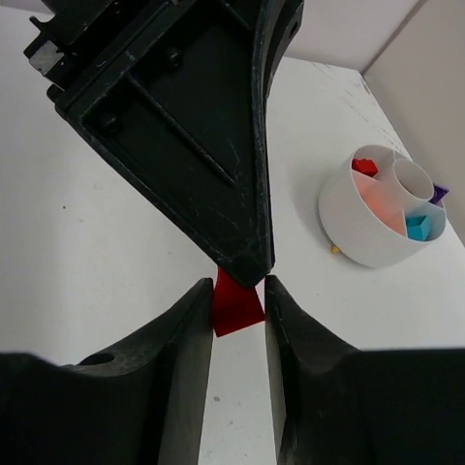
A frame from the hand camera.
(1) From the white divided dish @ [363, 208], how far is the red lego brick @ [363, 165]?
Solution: approx. 69 mm
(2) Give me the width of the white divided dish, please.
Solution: approx. 142 mm
